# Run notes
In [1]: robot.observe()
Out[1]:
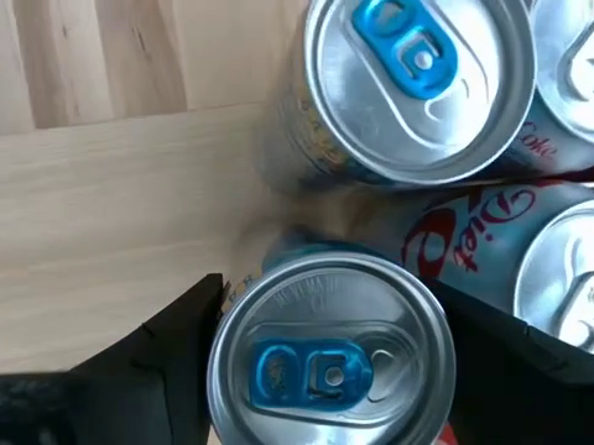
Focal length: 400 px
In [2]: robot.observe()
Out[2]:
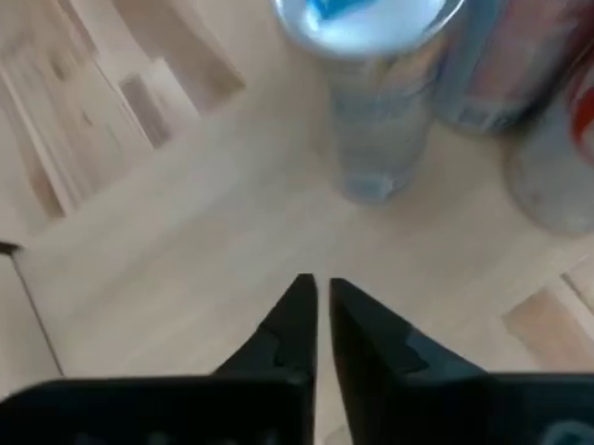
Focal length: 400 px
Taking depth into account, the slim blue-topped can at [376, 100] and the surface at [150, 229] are 176 mm apart.
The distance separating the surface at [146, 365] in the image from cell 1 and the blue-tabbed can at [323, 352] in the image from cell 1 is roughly 34 mm.
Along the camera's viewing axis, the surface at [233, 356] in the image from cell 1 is 78 mm out.
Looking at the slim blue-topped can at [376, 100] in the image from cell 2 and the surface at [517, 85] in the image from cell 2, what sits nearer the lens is the slim blue-topped can at [376, 100] in the image from cell 2.
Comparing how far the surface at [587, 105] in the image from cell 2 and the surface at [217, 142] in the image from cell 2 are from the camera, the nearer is the surface at [587, 105] in the image from cell 2.
